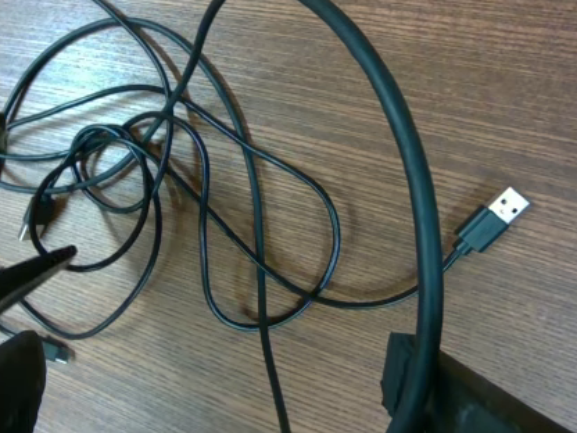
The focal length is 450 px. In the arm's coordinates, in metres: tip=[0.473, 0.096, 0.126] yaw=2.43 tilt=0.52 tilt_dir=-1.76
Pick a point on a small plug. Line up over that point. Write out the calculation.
Small plug: at (46, 210)
Going straight down, the gripper lands at: (297, 266)
Gap right in the picture ≈ -0.152 m
Gap up in the picture ≈ 0.025 m
Picture right, in the arm's axes = (cos(yaw), sin(yaw)) = (cos(2.43), sin(2.43)) = (-0.757, 0.653)
Picture up, in the arm's axes = (-sin(yaw), cos(yaw)) = (-0.653, -0.757)
Move = gap right · picture right + gap up · picture up = -0.152 · (-0.757, 0.653) + 0.025 · (-0.653, -0.757) = (0.099, -0.118) m
Goal = tip + move = (0.473, 0.096) + (0.099, -0.118) = (0.572, -0.022) m
Length of the move = √(0.099² + (-0.118)²) = 0.154 m
Lined up to begin with (within 0.02 m)? 0.154 ≥ 0.02, so no
